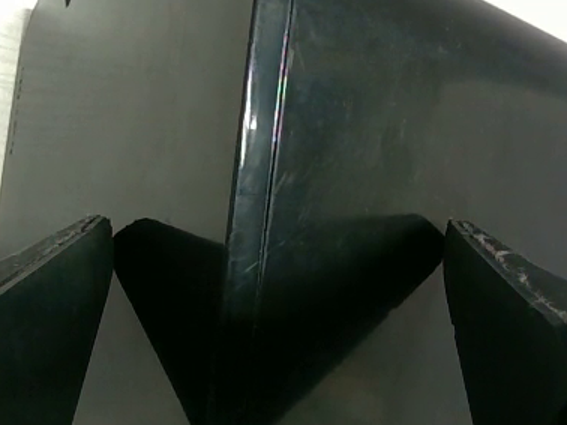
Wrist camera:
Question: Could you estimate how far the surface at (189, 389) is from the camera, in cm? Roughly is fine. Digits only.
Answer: 12

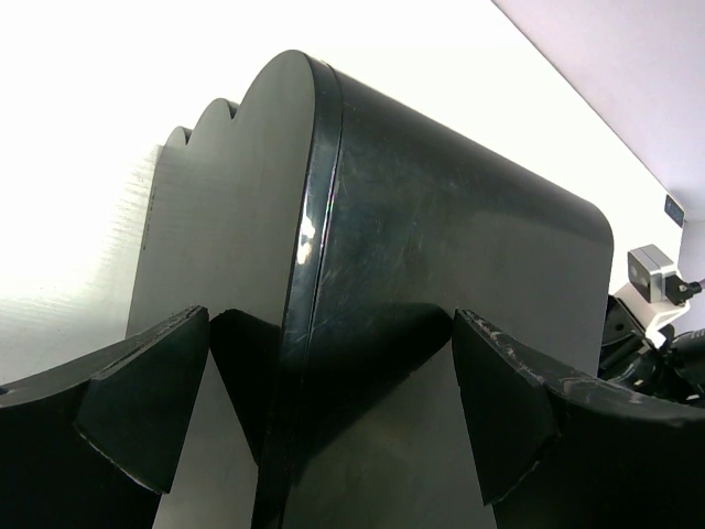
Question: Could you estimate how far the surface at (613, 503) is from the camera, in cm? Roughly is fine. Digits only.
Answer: 6

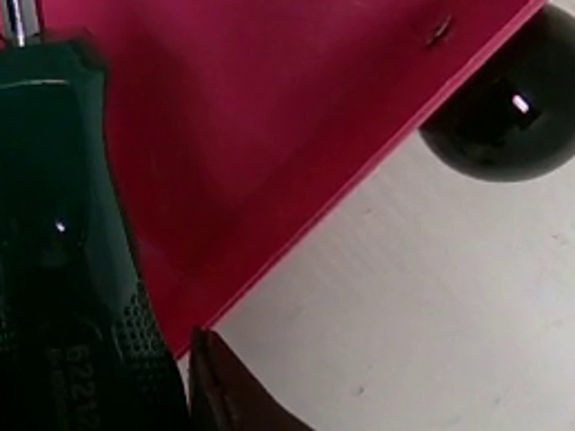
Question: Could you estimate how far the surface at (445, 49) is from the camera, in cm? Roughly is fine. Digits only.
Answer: 16

